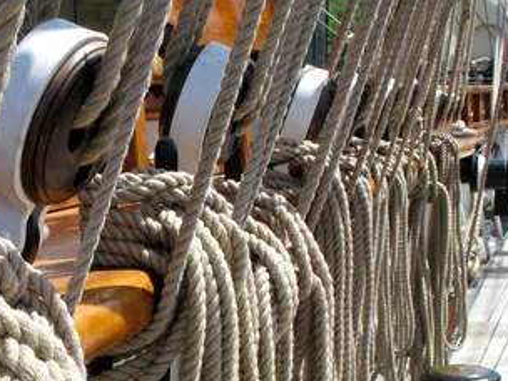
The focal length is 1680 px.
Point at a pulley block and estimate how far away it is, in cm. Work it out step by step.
Pixel: (42, 131)
Edge pixels: (15, 246), (67, 22)
Size in pixels = sqrt((67 - 15)^2 + (246 - 22)^2) = 230 px
True size: about 29.1 cm
Distance from the camera = focal length * true size / size in pixels = 1680 * 29.1 / 230 = 212.6 cm
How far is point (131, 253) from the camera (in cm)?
239.2
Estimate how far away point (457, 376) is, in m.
4.405
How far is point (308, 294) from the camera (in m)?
2.748
